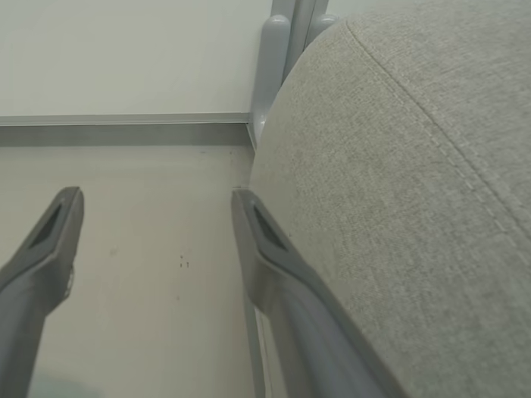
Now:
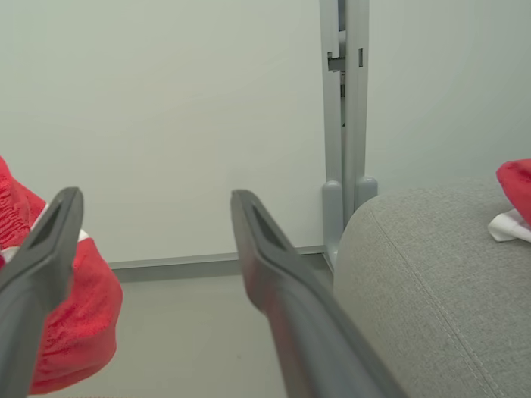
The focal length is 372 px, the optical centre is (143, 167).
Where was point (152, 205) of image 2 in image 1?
[10, 33]
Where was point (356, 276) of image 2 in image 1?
[299, 149]
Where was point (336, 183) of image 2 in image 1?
[284, 20]
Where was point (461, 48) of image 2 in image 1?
out of view
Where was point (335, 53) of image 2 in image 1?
out of view
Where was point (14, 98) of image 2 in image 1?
out of view
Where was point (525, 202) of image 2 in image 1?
out of view
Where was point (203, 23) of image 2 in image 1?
out of view
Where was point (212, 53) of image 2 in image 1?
out of view
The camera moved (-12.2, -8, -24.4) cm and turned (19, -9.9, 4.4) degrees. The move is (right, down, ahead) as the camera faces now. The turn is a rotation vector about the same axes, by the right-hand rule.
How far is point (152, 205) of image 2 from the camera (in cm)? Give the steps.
Same point in image 1: (10, 33)
Lens distortion: small
With the camera's turn undone = (10, 33) rotated by (-19, 9.9, -4.4) degrees = (80, 172)
Parallax in x = 80 − 152 = -72 px
Pixels from centre = 80 − 143 = -63 px
Depth = (focal length × move right − pixels from centre × move ahead) / parallax = (372 × (-12.2) − (-63) × (-24.4)) / (-72) = (-4538.4 − 1537.2) / (-72) = -6075.6 / (-72) = 84.4 cm
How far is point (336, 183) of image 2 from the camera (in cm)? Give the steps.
Same point in image 1: (284, 20)
Lens distortion: small
With the camera's turn undone = (284, 20) rotated by (-19, 9.9, -4.4) degrees = (342, 132)
Parallax in y = 132 − 183 = -51 px
Pixels from centre = 132 − 167 = -35 px
Depth = (focal length × move down − pixels from centre × move ahead) / parallax = (372 × (-8) − (-35) × (-24.4)) / (-51) = (-2976 − 854) / (-51) = -3830 / (-51) = 75.1 cm
